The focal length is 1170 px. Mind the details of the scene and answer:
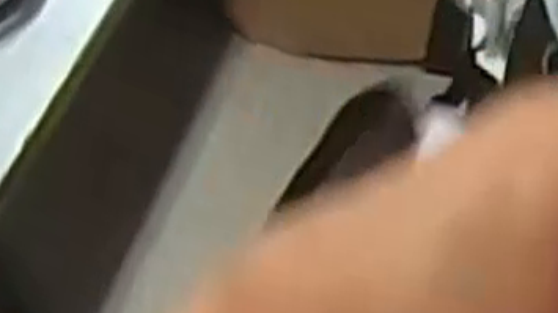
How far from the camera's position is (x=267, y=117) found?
144.5 cm

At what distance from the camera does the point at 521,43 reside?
69.9 cm

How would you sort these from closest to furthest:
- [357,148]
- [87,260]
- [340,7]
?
[357,148]
[87,260]
[340,7]

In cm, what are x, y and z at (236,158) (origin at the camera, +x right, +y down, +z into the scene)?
(-5.4, 0.2, 147.3)

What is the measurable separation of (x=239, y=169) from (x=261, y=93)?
10.2cm

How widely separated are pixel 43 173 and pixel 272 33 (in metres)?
0.740

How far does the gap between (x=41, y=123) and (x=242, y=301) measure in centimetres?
25.4

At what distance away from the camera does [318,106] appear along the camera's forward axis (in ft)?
4.691

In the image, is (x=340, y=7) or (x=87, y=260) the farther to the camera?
(x=340, y=7)

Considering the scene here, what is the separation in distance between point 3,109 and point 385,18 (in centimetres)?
73.0

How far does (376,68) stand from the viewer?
1.388 metres

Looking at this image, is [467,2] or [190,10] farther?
[190,10]

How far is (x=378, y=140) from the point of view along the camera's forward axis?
45.6 cm

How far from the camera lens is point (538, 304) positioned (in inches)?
10.99

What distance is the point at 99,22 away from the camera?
20.59 inches

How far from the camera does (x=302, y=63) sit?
143.0cm

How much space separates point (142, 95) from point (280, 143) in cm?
67.3

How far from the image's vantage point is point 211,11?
1.434 m

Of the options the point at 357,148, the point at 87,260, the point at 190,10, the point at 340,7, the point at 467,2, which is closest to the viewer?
the point at 357,148

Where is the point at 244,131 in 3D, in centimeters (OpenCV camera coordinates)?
(-4.3, -3.1, 145.7)

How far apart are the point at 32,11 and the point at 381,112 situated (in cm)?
18.4

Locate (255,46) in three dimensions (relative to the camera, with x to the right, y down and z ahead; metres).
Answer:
(-0.029, -0.137, 1.454)
